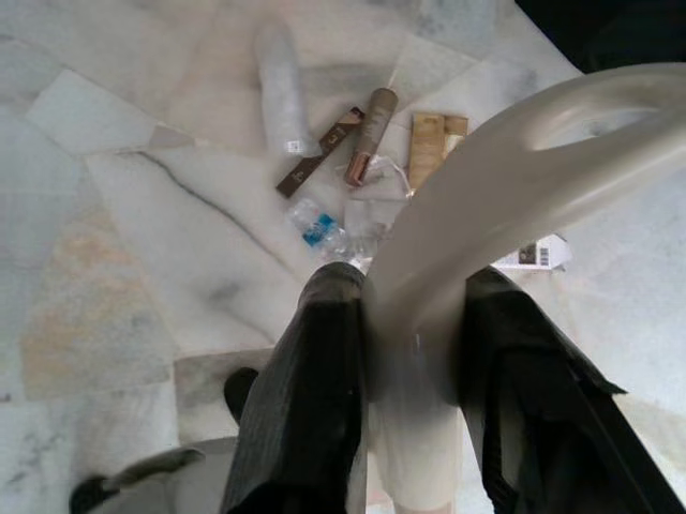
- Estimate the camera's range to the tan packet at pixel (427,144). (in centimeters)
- About 68.3cm from the camera.
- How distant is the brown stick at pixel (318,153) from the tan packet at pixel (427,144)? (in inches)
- 6.7in
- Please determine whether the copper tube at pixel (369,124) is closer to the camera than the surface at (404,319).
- No
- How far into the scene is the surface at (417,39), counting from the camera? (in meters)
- Roughly 0.723m from the viewpoint.
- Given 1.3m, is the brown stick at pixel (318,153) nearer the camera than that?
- Yes
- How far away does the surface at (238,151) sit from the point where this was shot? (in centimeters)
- Its depth is about 67.5cm.
